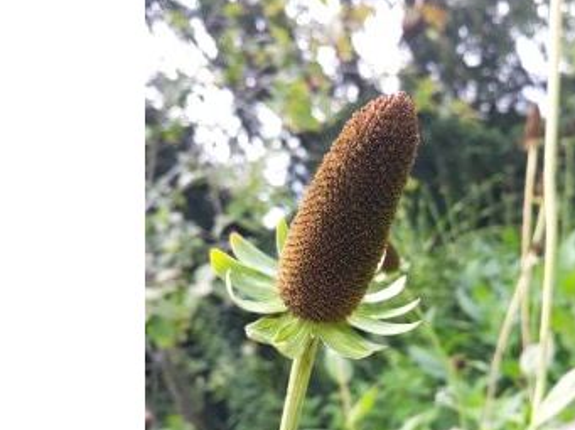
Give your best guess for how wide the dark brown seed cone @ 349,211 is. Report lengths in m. 0.019m
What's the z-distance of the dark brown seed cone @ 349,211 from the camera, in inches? 11.0in
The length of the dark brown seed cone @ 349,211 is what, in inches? 2.0in
